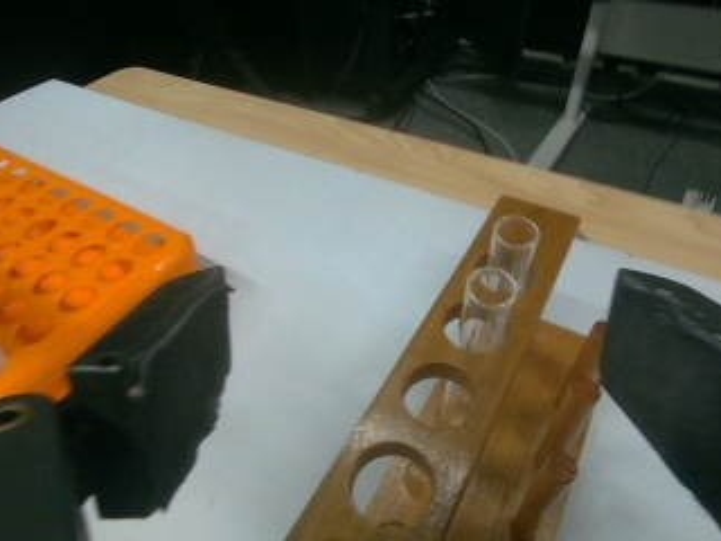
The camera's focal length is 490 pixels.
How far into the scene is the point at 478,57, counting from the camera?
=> 198.7 cm.
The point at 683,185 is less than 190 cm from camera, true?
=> Yes.
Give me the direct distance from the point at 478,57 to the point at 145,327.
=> 217.2 cm.
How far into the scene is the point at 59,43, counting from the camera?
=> 113.4 cm.
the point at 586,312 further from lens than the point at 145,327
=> Yes.
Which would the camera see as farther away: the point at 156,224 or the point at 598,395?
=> The point at 156,224.
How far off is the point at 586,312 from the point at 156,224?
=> 24.7 cm.
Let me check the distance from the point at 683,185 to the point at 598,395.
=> 149.0 cm.
